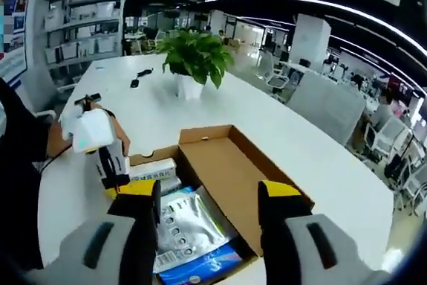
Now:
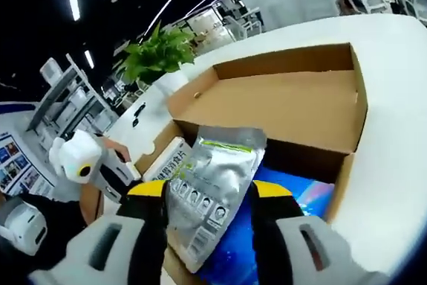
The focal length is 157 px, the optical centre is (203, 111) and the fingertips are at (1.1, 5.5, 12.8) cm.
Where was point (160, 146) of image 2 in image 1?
[155, 156]
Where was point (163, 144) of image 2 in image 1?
[158, 157]
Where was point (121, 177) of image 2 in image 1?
[115, 166]
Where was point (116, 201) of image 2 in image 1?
[99, 177]
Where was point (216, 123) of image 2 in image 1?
[207, 185]
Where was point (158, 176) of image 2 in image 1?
[141, 177]
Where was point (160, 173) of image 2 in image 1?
[144, 176]
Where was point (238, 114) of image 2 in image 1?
[222, 189]
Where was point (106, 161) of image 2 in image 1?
[110, 147]
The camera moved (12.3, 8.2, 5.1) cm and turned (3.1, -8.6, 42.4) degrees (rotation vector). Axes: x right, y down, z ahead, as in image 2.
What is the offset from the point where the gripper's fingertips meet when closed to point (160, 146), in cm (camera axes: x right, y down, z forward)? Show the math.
Match in image 1: (155, 156)
Lens distortion: small
Corrected for the turn = (155, 156) rotated by (-3.1, 8.6, -42.4) degrees = (223, 176)
Shift in x = 223 - 160 = 63 px
Pixels from centre = 223 - 203 = 20 px
Depth = (focal length * move right - pixels from centre * move ahead) / shift = (157 * 12.3 - 20 * 5.1) / 63 = (1931.1 - 102) / 63 = 1829.1 / 63 = 29.0 cm
Right of the camera ≈ -8.5 cm
Down from the camera ≈ 6.6 cm
Offset = (right, down, depth) - fingertips = (-8.5, 6.6, 29.0) - (1.1, 5.5, 12.8) = (-9.6, 1.1, 16.2) cm
Would closing now pinch that exact spot? no
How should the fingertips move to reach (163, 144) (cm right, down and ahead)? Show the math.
Match in image 1: (158, 157)
Lens distortion: small
Corrected for the turn = (158, 157) rotated by (-3.1, 8.6, -42.4) degrees = (225, 175)
Shift in x = 225 - 163 = 62 px
Pixels from centre = 225 - 203 = 22 px
Depth = (focal length * move right - pixels from centre * move ahead) / shift = (157 * 12.3 - 22 * 5.1) / 62 = (1931.1 - 112.2) / 62 = 1818.9 / 62 = 29.3 cm
Right of the camera ≈ -8.0 cm
Down from the camera ≈ 6.4 cm
Offset = (right, down, depth) - fingertips = (-8.0, 6.4, 29.3) - (1.1, 5.5, 12.8) = (-9.1, 0.9, 16.5) cm
Would closing now pinch that exact spot? no
